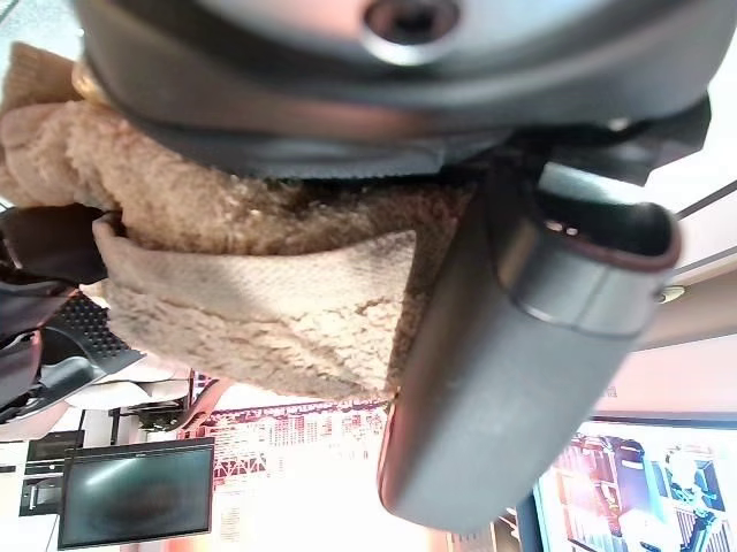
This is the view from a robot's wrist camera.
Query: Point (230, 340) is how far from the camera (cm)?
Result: Its depth is about 9.9 centimetres.
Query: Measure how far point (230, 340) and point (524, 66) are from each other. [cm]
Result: They're about 9.3 centimetres apart.
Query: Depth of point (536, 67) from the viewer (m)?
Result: It's roughly 0.045 metres from the lens.
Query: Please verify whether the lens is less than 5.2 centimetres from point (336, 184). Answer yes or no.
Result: No
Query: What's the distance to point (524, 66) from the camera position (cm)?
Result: Maybe 4.5 centimetres.
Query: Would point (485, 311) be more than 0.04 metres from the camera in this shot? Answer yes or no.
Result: Yes
